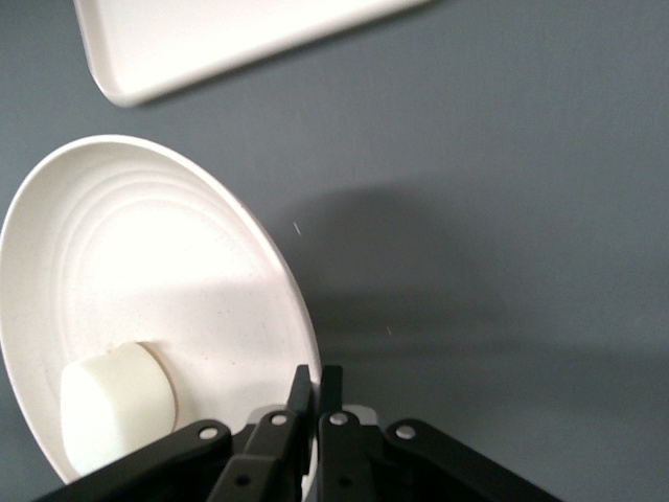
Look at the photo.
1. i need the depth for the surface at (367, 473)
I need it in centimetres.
Approximately 9.1 cm.
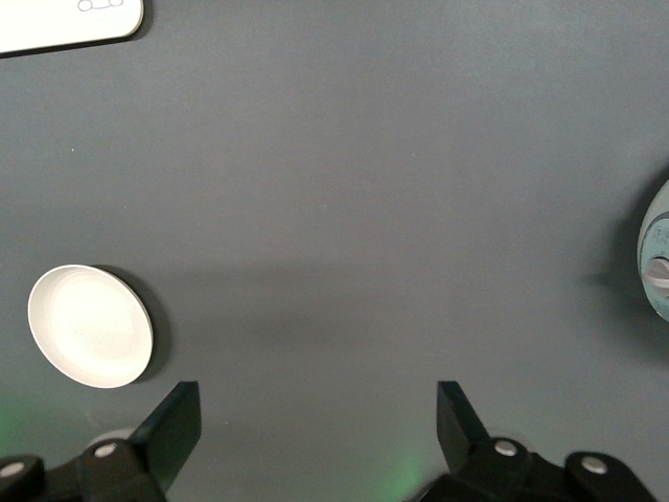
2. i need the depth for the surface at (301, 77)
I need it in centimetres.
Approximately 47.8 cm.
